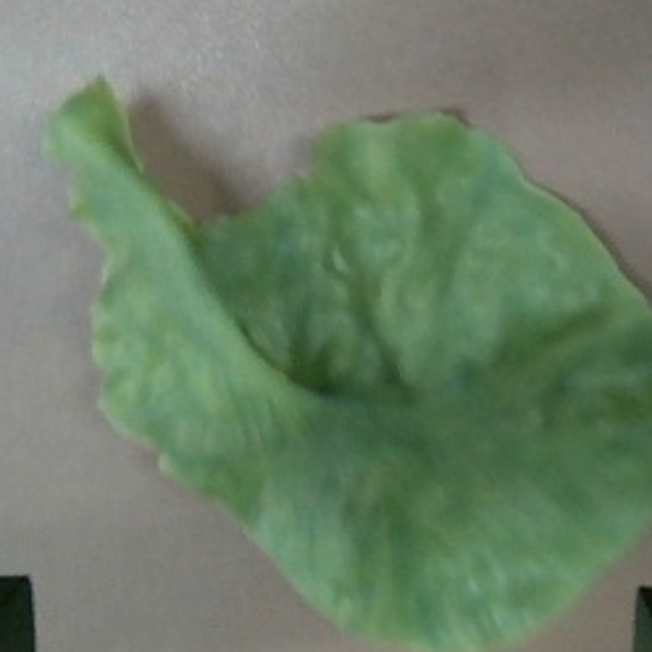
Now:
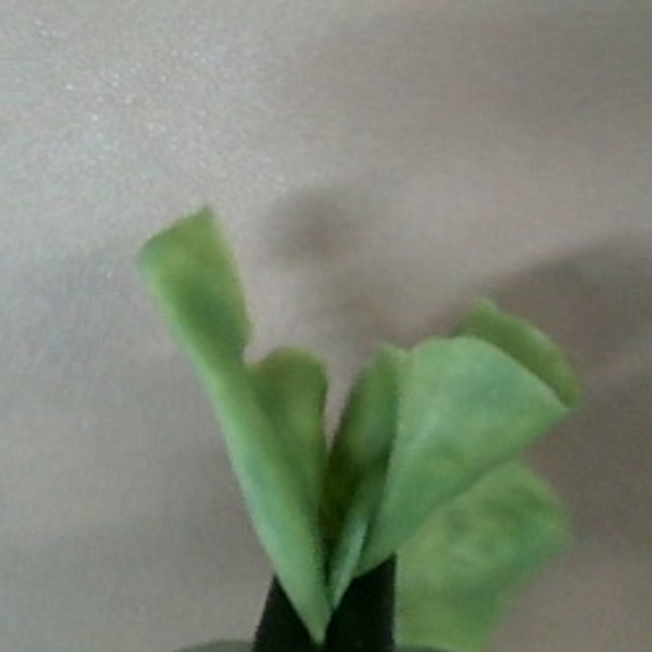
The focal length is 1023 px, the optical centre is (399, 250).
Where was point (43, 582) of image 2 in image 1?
[63, 378]
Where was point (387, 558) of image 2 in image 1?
moved
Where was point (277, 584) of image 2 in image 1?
on the gripper
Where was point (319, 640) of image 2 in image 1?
on the gripper
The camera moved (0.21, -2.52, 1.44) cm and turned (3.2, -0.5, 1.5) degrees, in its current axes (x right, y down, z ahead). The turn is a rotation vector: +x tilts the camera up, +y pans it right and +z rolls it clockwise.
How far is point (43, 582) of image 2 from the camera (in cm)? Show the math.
Same point in image 1: (63, 378)
Lens distortion: small
With the camera's turn undone = (63, 378) rotated by (-3.2, 0.5, -1.5) degrees = (74, 445)
Parallax in y = 445 - 582 = -137 px
Pixels from centre = 445 - 250 = 195 px
Depth = (focal length * move down - pixels from centre * move ahead) / parallax = (1023 * (-2.52) - 195 * 1.44) / (-137) = (-2577.96 - 280.8) / (-137) = -2858.76 / (-137) = 20.9 cm
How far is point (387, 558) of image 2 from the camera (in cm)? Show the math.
Same point in image 1: it moved, so can't triangulate
Depth ~ 14.9 cm
